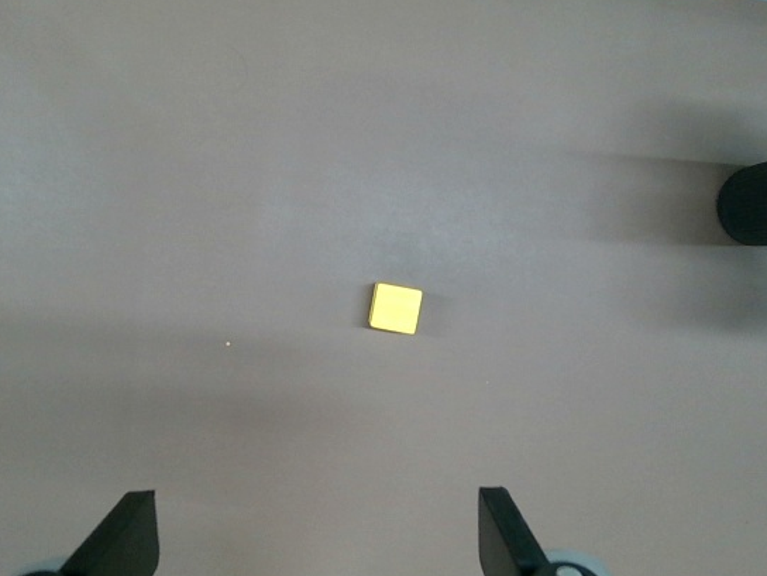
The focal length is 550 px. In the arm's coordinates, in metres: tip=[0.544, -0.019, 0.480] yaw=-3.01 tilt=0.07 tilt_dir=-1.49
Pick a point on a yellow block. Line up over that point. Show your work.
Yellow block: at (394, 311)
Where the gripper would land: (340, 333)
Offset right in the image ≈ 0.060 m
Offset up in the image ≈ 0.027 m
Image right, in the arm's axes = (cos(yaw), sin(yaw)) = (cos(-3.01), sin(-3.01)) = (-0.991, -0.131)
Image up, in the arm's axes = (-sin(yaw), cos(yaw)) = (0.131, -0.991)
Move = offset right × image right + offset up × image up = 0.060 × (-0.991, -0.131) + 0.027 × (0.131, -0.991) = (-0.056, -0.035) m
Target = tip + move = (0.544, -0.019) + (-0.056, -0.035) = (0.488, -0.054) m
Distance to move = √((-0.056)² + (-0.035)²) = 0.066 m
Lined up before the move (within 0.02 m)? 0.066 ≥ 0.02, so no
